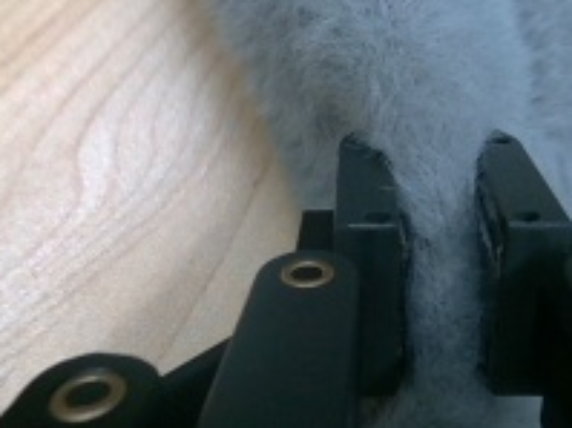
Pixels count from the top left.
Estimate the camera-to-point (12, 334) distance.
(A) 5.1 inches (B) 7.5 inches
(A) 5.1 inches
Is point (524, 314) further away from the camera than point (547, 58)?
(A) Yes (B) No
(B) No
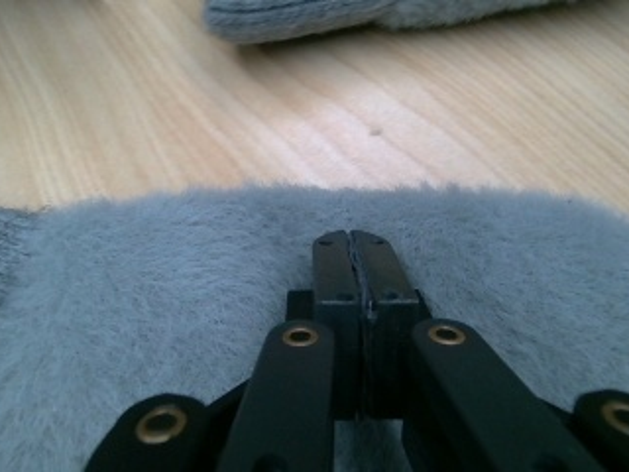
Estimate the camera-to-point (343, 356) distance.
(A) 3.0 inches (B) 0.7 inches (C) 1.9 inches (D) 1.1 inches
(A) 3.0 inches
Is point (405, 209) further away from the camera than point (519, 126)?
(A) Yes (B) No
(B) No
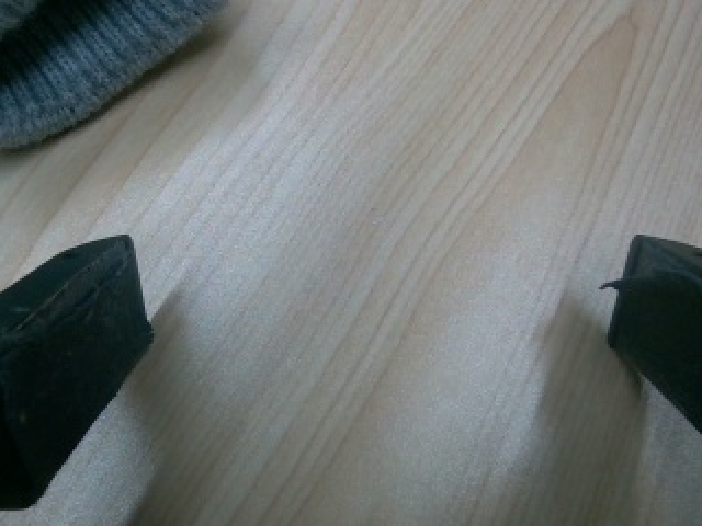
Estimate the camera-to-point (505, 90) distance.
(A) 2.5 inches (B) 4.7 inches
(B) 4.7 inches
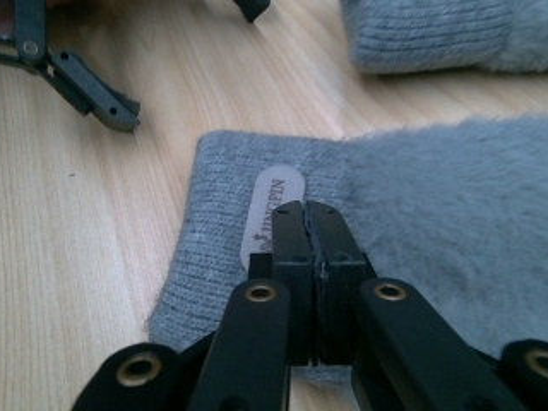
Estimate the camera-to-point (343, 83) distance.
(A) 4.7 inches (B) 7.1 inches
(B) 7.1 inches
